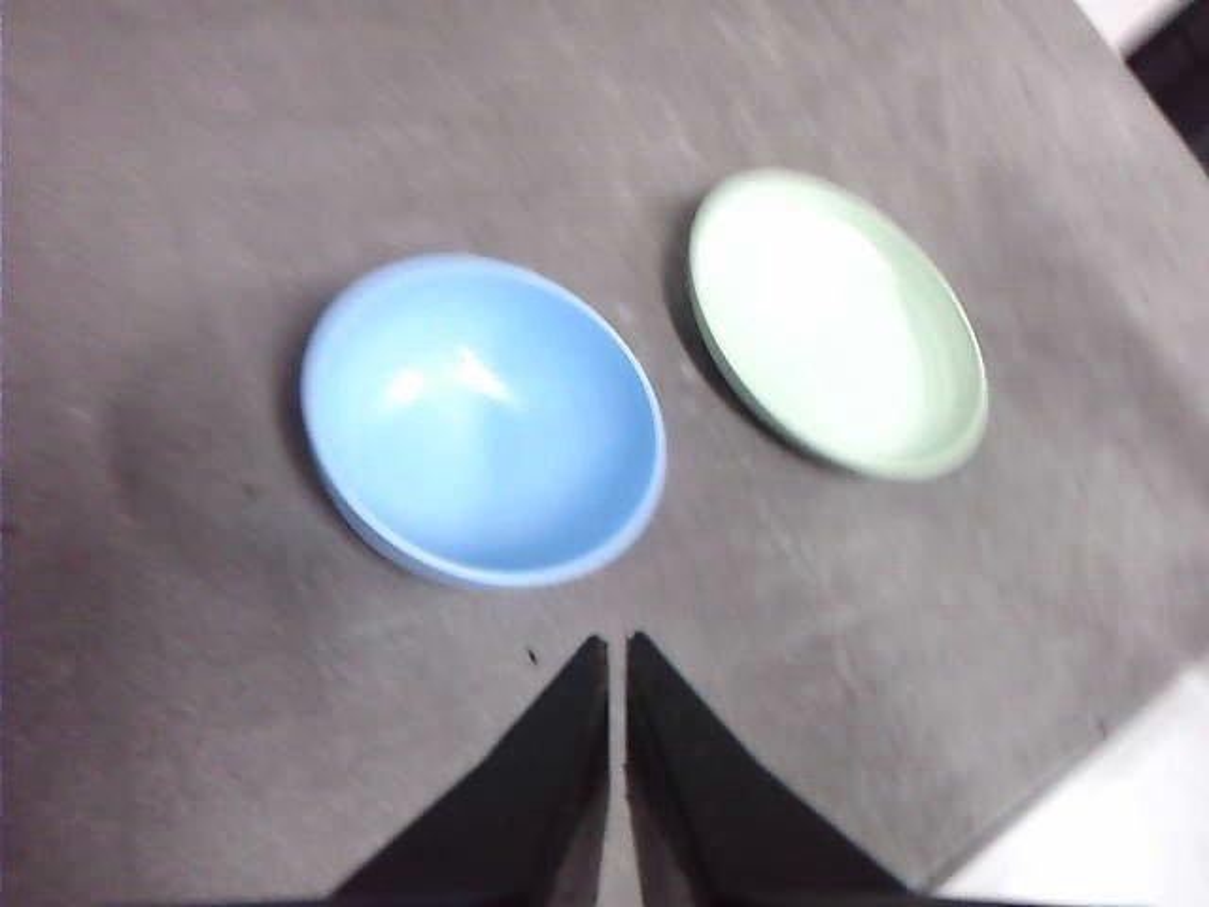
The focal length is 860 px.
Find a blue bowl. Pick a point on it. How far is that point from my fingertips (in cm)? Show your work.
Where the fingertips would meet: pixel (625, 660), depth ≈ 12.3 cm
Blue bowl: pixel (486, 422), depth ≈ 36.5 cm
Forward = object depth - fingertip depth = 36.5 - 12.3 = 24.2 cm
Right of the fingertips ≈ -5.7 cm
Down from the fingertips ≈ -4.4 cm
Distance = sqrt(forward^2 + right^2 + down^2) = sqrt(24.2^2 + (-5.7)^2 + (-4.4)^2) = 25.2 cm
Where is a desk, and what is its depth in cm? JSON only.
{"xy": [172, 171], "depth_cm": 36.5}
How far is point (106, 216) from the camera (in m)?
0.34
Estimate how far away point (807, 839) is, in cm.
7.3
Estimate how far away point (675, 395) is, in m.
0.43
